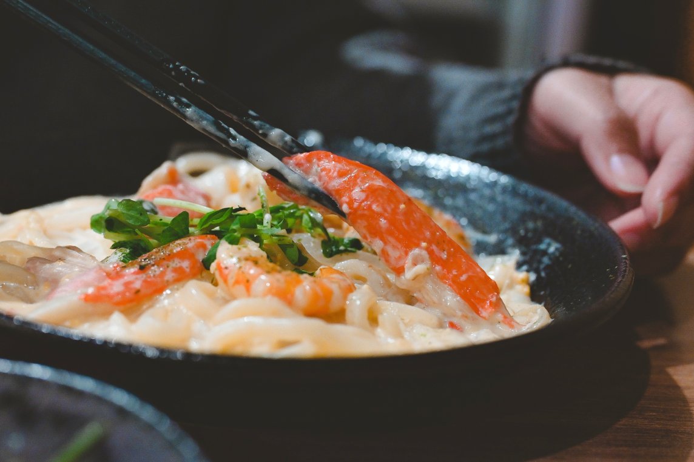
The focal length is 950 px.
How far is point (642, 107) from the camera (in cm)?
38.7
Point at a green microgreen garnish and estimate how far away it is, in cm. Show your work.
Position in the image: (220, 222)
Edge pixels: (91, 222), (361, 244)
Span in the image = √((361 − 91)² + (244 − 222)²) = 271 px
Physical span ≈ 8.0 cm
Distance = focal length × physical span / span in the image = 950 × 8.0 / 271 = 28.0 cm
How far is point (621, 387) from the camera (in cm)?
27.9
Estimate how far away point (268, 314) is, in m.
0.24
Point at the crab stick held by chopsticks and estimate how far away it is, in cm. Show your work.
Position in the image: (395, 225)
Edge pixels: (295, 154), (514, 323)
Span in the image = √((514 − 295)² + (323 − 154)²) = 277 px
Physical span ≈ 8.0 cm
Distance = focal length × physical span / span in the image = 950 × 8.0 / 277 = 27.4 cm
